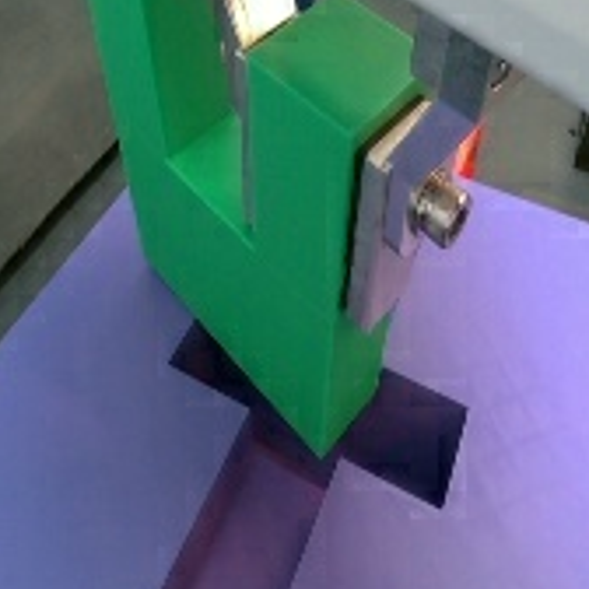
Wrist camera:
distance camera pixel (x=47, y=163) Answer: 32.8 cm
Estimate the camera's range to pixel (x=149, y=545). Answer: 16.3 cm
Find the distance between pixel (x=103, y=173) and the camera. Answer: 35.5 cm
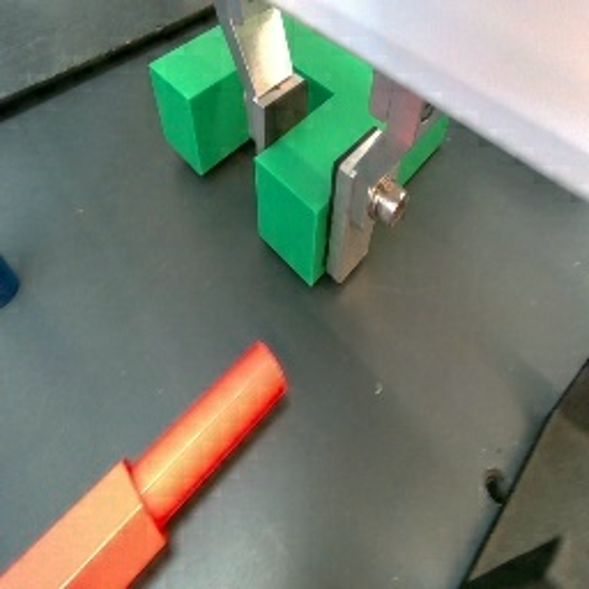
distance camera pixel (x=86, y=327) Answer: 13.6 cm
Estimate the camera's range to pixel (x=452, y=205). Answer: 16.4 cm
Find the distance between pixel (x=208, y=139) and the camera. Answer: 16.6 cm
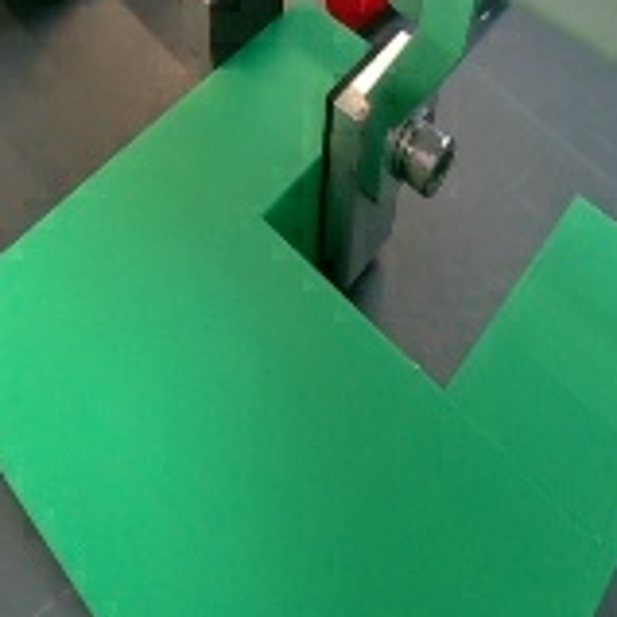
distance camera pixel (x=184, y=141) Answer: 12.2 cm
Estimate the camera's range to pixel (x=285, y=71). Answer: 13.3 cm
Find the distance between pixel (x=537, y=122) and the camera. Answer: 17.9 cm
